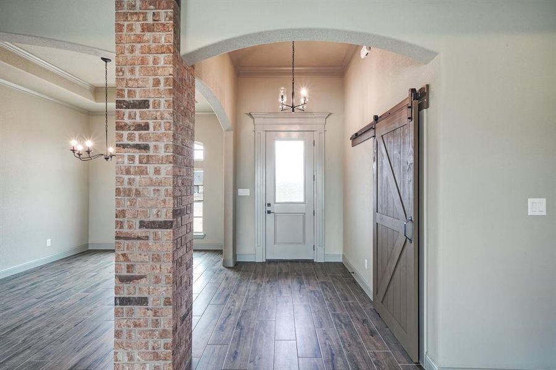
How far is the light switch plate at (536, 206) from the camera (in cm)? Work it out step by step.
Endpoints: (527, 206), (546, 206)
True size ~ 13.2 cm
Apparent size = 546 - 527 = 19 px
Focal length ~ 290 px
Depth = focal length * true size / apparent size = 290 * 13.2 / 19 = 201.5 cm
